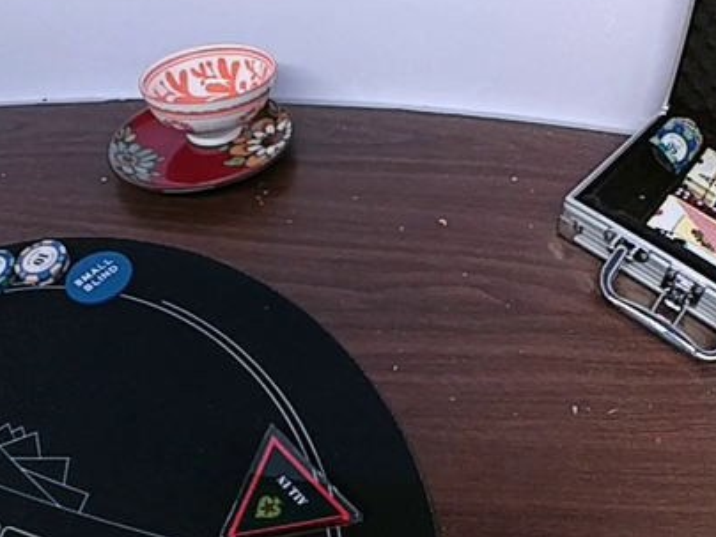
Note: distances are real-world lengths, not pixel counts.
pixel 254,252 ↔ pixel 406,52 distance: 26 centimetres
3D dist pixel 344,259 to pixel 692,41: 37 centimetres
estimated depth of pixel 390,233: 43 centimetres
